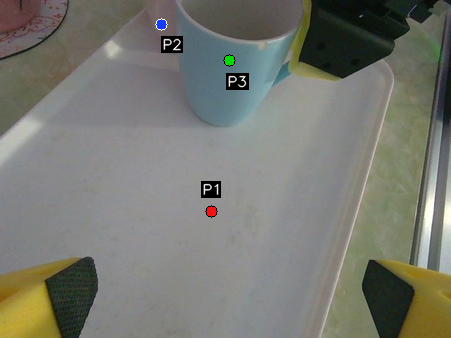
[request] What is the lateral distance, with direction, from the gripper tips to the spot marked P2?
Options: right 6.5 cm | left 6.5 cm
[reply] left 6.5 cm
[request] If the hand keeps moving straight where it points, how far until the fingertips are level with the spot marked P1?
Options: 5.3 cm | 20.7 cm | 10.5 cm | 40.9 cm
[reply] 10.5 cm
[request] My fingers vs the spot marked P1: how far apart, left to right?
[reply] left 1.4 cm
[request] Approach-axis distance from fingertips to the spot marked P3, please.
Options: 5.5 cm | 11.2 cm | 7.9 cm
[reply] 11.2 cm
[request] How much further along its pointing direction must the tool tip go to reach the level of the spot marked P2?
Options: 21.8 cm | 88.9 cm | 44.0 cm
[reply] 21.8 cm
